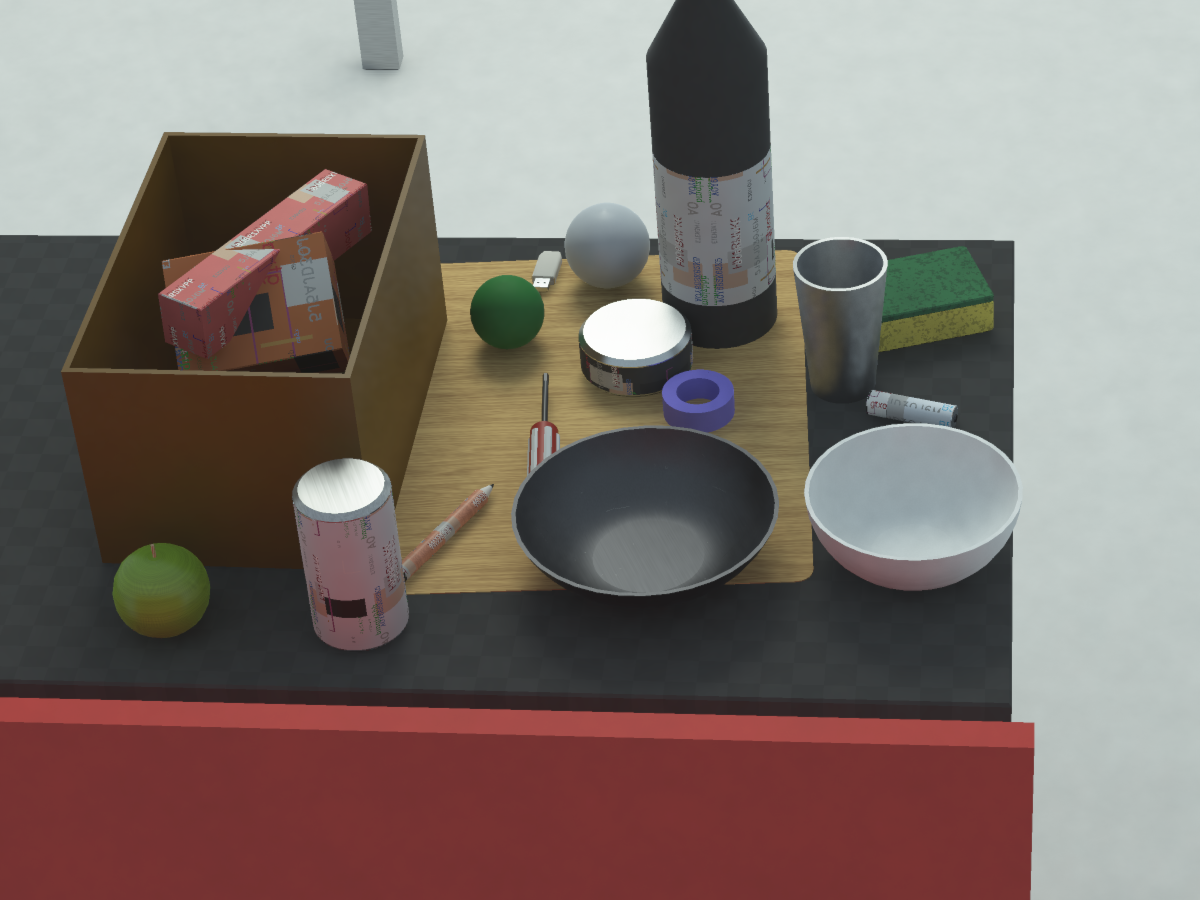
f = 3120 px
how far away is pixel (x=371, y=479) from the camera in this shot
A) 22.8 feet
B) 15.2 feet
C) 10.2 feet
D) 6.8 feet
D
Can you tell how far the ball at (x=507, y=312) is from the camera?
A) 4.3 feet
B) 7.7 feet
B
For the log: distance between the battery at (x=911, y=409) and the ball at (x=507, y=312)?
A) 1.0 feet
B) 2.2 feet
A
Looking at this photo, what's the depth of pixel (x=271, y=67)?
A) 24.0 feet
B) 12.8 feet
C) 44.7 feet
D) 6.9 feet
B
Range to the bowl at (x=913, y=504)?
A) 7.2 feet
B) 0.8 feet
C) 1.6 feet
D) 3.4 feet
A
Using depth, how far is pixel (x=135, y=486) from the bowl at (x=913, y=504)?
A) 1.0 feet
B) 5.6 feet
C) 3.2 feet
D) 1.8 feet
D
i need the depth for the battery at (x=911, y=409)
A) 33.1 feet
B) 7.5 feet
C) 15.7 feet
B
